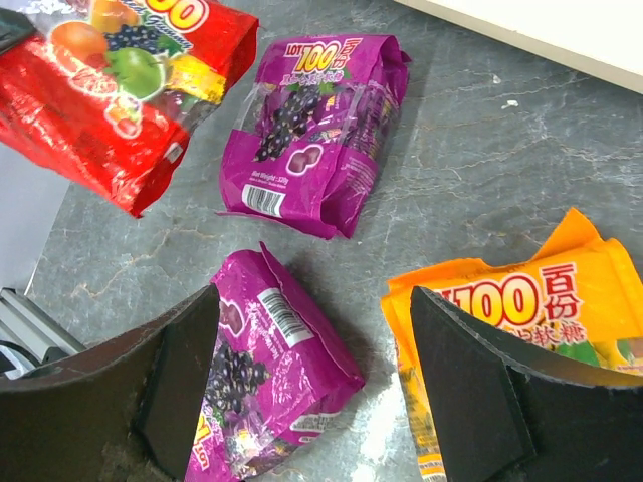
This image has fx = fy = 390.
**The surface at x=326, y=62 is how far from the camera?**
It's about 32.4 cm away.

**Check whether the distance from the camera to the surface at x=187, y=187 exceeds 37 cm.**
yes

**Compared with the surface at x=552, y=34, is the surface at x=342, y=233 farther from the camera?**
yes

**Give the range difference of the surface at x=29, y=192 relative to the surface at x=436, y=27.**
28.3 cm more distance.

